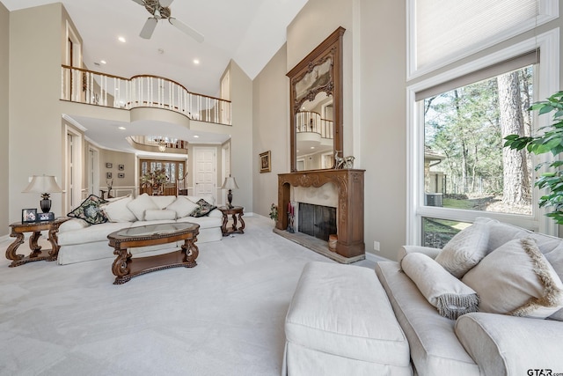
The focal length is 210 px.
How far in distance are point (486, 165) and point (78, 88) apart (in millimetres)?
7342

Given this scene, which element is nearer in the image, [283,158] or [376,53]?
[376,53]

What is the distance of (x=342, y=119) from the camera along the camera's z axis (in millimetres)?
3248

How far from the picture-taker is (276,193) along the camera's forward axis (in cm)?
538

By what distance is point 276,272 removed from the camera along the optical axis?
8.44ft

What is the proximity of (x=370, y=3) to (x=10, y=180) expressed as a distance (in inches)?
274

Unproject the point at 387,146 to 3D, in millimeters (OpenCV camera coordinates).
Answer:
(1394, -544, 2738)

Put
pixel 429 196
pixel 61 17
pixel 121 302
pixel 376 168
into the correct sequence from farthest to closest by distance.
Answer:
pixel 61 17, pixel 376 168, pixel 429 196, pixel 121 302

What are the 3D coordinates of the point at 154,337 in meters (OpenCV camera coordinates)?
(-0.90, 1.06, 1.48)

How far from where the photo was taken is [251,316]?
1721 mm

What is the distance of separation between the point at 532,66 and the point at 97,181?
11280 millimetres

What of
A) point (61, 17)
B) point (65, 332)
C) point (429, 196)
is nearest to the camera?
point (65, 332)

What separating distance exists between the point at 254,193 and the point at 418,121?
4.89 meters

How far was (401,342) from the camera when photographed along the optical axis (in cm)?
94

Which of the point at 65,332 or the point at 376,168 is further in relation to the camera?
the point at 376,168

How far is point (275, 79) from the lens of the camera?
5.45 m

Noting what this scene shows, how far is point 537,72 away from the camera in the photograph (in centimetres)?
168

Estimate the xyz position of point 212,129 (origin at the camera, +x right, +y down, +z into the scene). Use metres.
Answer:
(-2.05, -1.75, 6.18)

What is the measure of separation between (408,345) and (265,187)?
5.16 metres

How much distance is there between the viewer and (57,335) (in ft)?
4.91

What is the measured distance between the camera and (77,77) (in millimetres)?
4641

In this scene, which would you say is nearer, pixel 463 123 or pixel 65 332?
pixel 65 332

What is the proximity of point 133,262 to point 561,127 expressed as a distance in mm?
3829
